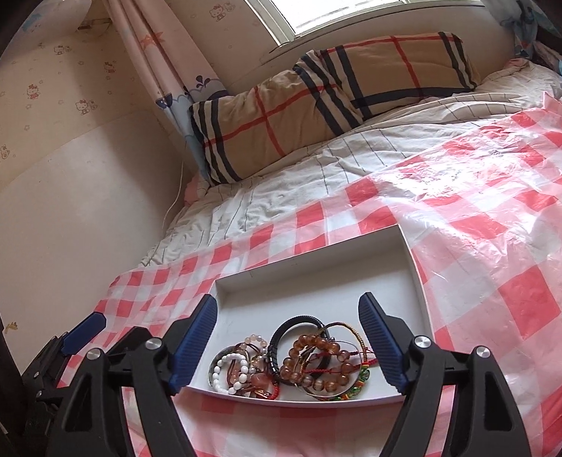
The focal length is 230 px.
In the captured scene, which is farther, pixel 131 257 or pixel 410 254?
pixel 131 257

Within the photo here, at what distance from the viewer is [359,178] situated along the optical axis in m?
0.47

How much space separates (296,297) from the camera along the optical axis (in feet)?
0.94

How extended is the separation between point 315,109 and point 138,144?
86.6 cm

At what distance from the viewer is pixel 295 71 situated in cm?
71.6

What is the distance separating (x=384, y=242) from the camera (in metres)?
0.25

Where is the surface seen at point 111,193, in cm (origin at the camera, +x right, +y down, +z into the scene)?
(-71.8, -15.7, 76.2)

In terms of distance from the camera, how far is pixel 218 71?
0.86m

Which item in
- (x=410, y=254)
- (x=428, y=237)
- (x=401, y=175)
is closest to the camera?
(x=410, y=254)

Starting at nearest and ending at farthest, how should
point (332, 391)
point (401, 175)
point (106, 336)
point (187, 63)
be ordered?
point (332, 391)
point (401, 175)
point (106, 336)
point (187, 63)

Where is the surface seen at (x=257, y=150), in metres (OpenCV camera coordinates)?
(-0.086, -0.290, 0.808)

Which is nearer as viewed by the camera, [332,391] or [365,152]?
[332,391]

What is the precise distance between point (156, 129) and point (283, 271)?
119.7cm

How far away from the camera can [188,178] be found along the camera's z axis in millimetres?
1198

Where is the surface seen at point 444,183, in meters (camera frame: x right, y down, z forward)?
(0.262, -0.076, 0.294)

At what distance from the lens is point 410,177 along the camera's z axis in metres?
0.35

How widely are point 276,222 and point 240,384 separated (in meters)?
0.35

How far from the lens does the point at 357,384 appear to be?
0.15 metres

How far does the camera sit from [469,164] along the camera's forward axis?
283 mm

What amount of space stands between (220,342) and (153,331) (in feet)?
0.68

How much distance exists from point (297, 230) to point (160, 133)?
1105 mm

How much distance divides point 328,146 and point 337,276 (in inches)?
20.72

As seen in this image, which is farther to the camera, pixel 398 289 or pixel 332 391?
pixel 398 289
